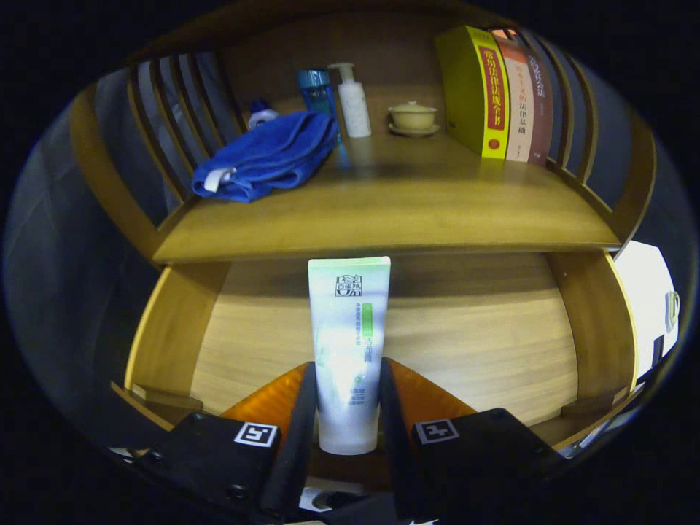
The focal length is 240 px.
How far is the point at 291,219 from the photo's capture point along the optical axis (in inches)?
8.13

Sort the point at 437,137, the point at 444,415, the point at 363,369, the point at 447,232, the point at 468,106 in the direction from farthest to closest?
1. the point at 437,137
2. the point at 468,106
3. the point at 447,232
4. the point at 363,369
5. the point at 444,415

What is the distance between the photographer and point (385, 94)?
0.31m

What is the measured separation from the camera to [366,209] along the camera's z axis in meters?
0.20

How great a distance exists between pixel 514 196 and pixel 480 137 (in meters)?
0.13

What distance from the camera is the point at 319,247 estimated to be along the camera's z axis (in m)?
0.17

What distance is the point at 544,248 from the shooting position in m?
0.14

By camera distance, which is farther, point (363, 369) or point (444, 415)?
point (363, 369)

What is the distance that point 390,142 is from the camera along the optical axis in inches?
12.71

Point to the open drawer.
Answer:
[459,328]

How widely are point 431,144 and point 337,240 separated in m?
0.26

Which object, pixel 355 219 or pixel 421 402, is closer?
pixel 421 402

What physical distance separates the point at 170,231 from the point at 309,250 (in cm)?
22.7

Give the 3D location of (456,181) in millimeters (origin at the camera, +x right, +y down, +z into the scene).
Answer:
(108, -94, 209)

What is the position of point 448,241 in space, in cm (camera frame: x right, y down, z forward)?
(6.9, -1.7, 15.5)

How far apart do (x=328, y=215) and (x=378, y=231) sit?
5.2 cm

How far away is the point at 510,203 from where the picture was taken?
17.3 centimetres

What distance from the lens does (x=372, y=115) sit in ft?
1.15
